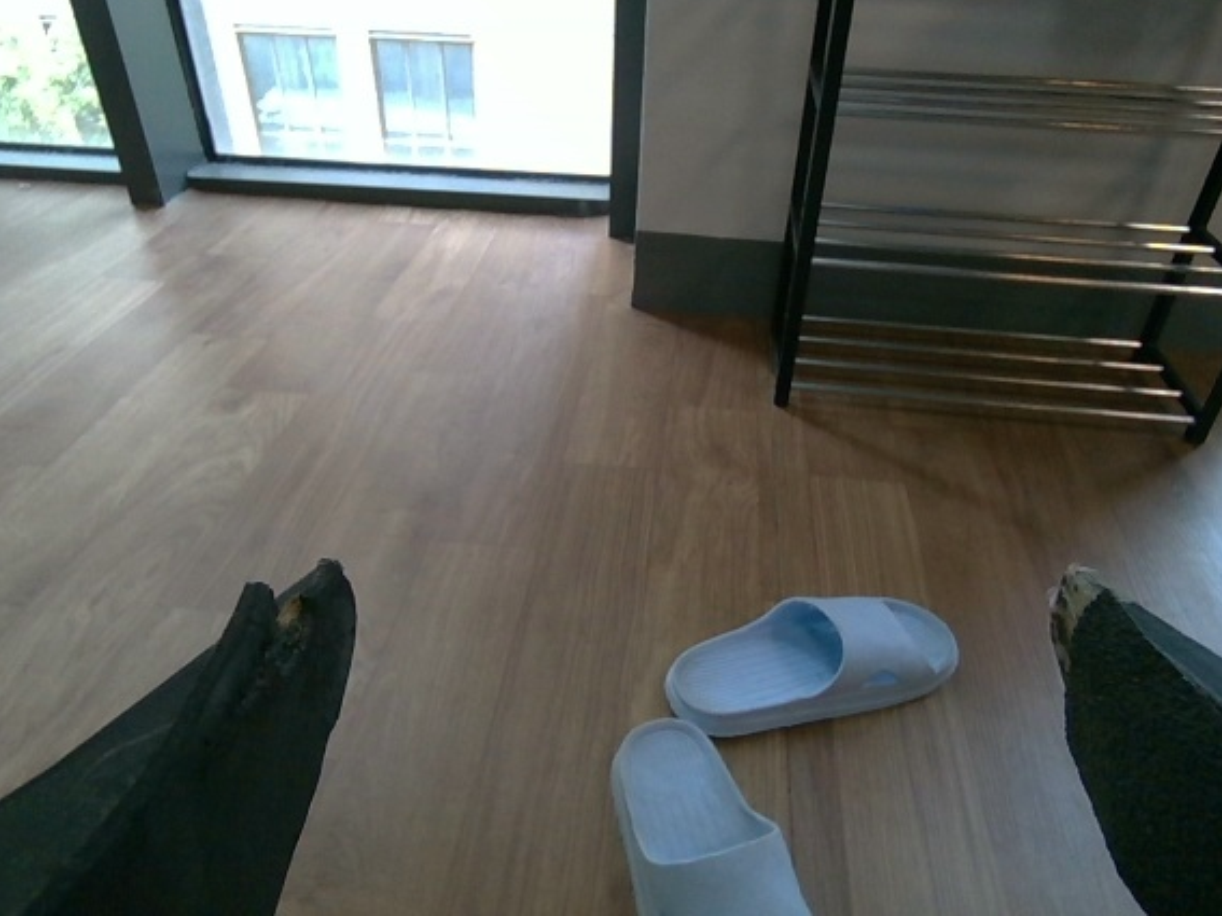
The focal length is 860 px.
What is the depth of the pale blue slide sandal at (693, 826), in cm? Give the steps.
True size ≈ 9.0 cm
Opposite edges: (623, 842), (758, 812)
Apparent size = √((758 - 623)² + (842 - 812)²) = 138 px
Depth = focal length · true size / apparent size = 860 · 9.0 / 138 = 56.1 cm
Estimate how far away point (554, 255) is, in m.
1.334
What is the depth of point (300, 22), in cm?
157.2
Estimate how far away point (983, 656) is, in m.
0.700
